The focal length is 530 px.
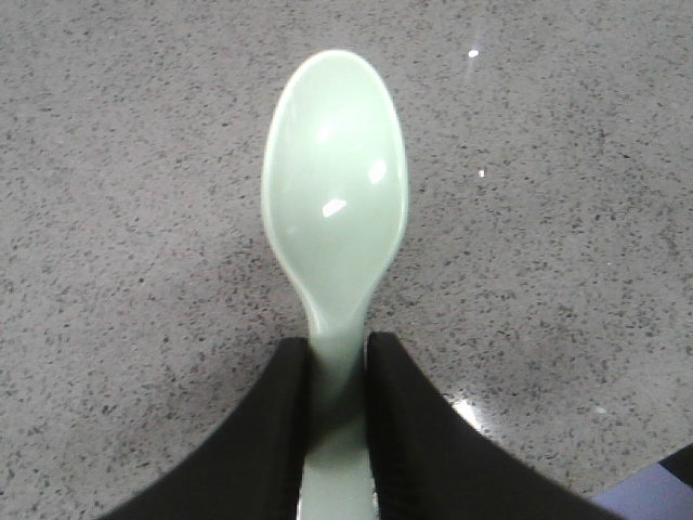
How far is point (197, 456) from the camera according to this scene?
0.073 meters

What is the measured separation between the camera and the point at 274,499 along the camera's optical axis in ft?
0.204

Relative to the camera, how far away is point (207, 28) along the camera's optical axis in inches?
12.55

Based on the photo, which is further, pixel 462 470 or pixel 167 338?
pixel 167 338

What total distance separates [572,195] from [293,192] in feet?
0.698

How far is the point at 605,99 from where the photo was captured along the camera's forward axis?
0.986ft

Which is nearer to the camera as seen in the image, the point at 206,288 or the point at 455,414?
the point at 455,414

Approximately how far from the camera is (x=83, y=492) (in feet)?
0.817

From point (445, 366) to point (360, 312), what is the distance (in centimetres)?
15.9

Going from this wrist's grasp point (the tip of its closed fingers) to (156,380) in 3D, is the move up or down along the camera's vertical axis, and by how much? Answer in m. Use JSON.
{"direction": "down", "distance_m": 0.040}

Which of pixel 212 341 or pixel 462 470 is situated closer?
pixel 462 470

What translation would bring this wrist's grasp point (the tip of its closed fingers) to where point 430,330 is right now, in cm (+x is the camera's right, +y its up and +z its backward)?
(4.8, -1.7, -14.7)

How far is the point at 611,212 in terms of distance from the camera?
28.2 centimetres

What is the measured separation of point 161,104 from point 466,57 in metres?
0.176

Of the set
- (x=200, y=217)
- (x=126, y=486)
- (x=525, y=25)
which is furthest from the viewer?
(x=525, y=25)

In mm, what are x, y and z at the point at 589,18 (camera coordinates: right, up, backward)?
(150, 128, -315)

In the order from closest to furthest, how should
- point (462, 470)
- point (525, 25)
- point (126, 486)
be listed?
point (462, 470)
point (126, 486)
point (525, 25)

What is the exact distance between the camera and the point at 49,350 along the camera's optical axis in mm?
267

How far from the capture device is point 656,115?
29.7cm

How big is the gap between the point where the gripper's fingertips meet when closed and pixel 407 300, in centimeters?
15.5

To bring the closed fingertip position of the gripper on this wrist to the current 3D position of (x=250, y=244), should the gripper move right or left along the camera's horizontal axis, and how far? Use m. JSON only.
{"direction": "left", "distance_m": 0.044}

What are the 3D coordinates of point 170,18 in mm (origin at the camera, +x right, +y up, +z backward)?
(-97, 130, -321)

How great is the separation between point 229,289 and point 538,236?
6.40 inches

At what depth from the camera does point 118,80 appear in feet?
1.016

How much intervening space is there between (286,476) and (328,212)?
6.3 centimetres

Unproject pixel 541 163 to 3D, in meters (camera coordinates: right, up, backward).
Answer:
(0.113, 0.040, -0.291)

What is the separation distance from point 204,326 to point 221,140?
0.103 meters
